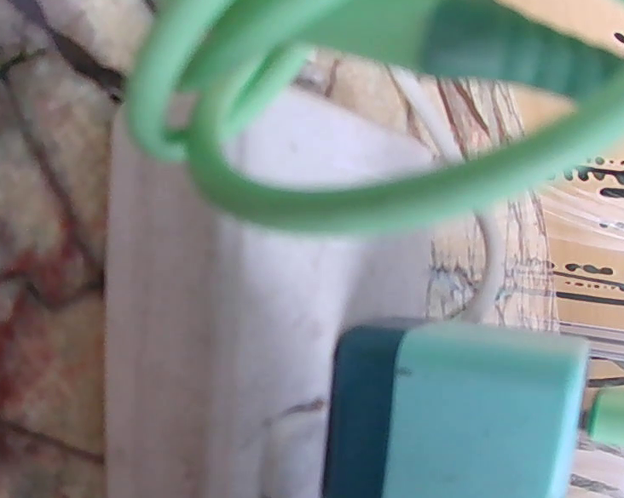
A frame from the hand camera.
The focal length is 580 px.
Find the distance between pixel (x=407, y=395) and the camera.
Answer:
Around 8.9 cm.
Give me the range from the camera to pixel (x=280, y=123).
Answer:
Roughly 8.2 cm from the viewpoint.
Give me the range from the camera to pixel (x=67, y=415).
Answer:
Around 8.7 cm.
Determine whether pixel (x=80, y=74) is located at a distance greater than 15 cm from the camera. Yes or no?
Answer:
no
I want to know how far pixel (x=176, y=408) is from the camera.
Answer:
It's about 8.0 cm away.
